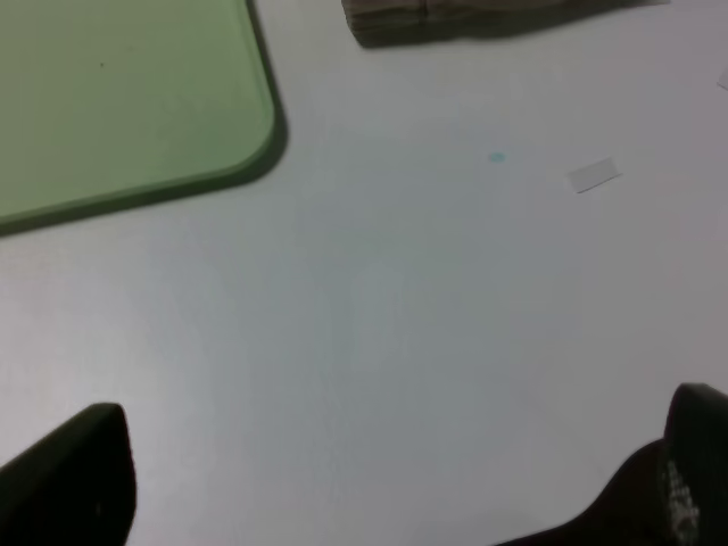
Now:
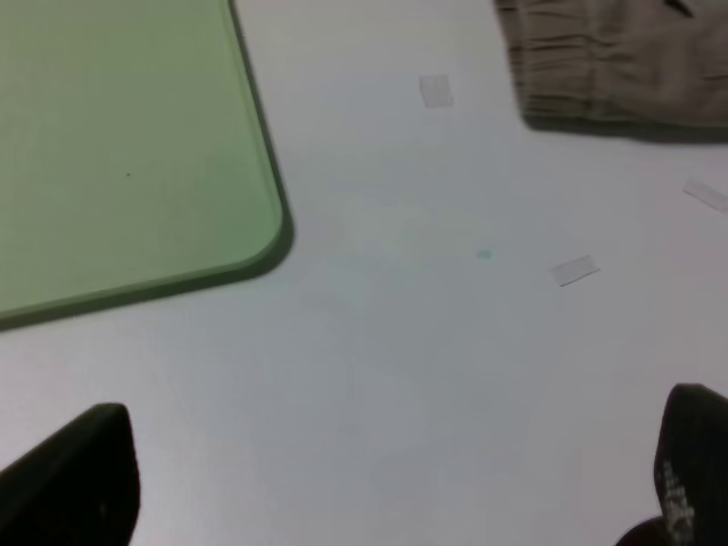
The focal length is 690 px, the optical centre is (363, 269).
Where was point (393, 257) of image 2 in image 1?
[396, 161]
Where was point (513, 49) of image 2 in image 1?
out of view
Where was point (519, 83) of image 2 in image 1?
out of view
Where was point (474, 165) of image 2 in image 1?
[488, 54]
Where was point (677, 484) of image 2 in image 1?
on the gripper
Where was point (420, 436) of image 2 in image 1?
[421, 353]
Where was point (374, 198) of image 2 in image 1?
[377, 93]
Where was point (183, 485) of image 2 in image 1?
[178, 402]
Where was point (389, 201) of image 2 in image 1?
[393, 97]
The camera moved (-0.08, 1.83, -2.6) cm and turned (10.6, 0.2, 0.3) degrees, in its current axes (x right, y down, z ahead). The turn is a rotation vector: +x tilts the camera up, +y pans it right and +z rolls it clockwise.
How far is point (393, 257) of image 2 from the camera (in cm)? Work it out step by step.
Match in image 1: (396, 161)
Lens distortion: small
Corrected for the turn = (396, 161) rotated by (-10.6, -0.2, -0.3) degrees = (393, 289)
Shift in y = 289 − 257 = 32 px
Pixels from centre = 289 − 269 = 20 px
Depth = (focal length × move down − pixels from centre × move ahead) / shift = (690 × 1.83 − 20 × (-2.6)) / 32 = (1262.7 − (-52)) / 32 = 1314.7 / 32 = 41.1 cm
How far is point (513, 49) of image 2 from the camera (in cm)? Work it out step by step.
Match in image 1: out of view, so can't triangulate
Estimated depth ≈ 46.5 cm
